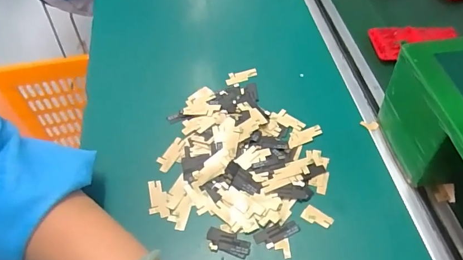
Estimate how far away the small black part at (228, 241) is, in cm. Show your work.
Edge pixels: (206, 237), (250, 249)
Physical span ~ 4.0 cm
Span in the image = sqrt((250 - 206)**2 + (249 - 237)**2) = 46 px
Focal length ~ 380 px
Depth = focal length * physical span / span in the image = 380 * 4.0 / 46 = 33.0 cm
